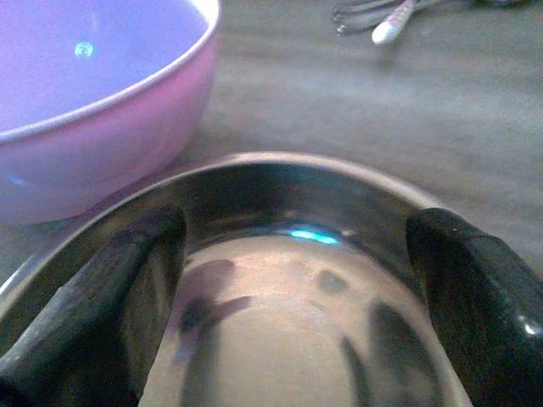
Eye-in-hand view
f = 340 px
Range to the point at (x=501, y=160)? Report lengths in mm. Leave out the unit.
=> 160
The point at (x=51, y=188) — depth? Report lengths in mm. Leave out the unit.
=> 104
Is the point at (x=137, y=220) more distant from the camera than 60 millimeters? Reply YES or NO.
=> YES
I want to know how far the point at (x=163, y=191) is from the camera. Report lengths in mm. Leave out the unit.
=> 123
Which lies at the greater depth: the point at (x=97, y=310) or the point at (x=15, y=89)?
=> point at (x=15, y=89)
What depth would a depth sensor at the camera report for the point at (x=292, y=159)? Report lengths in mm. Leave out the unit.
=> 128
